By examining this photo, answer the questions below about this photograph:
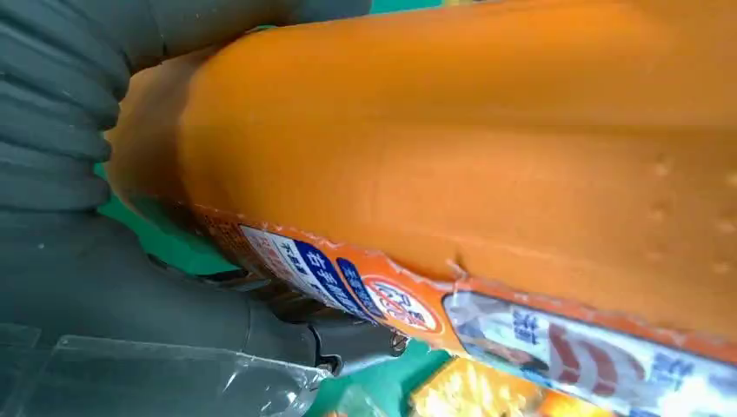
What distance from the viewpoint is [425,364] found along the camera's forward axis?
0.318 metres
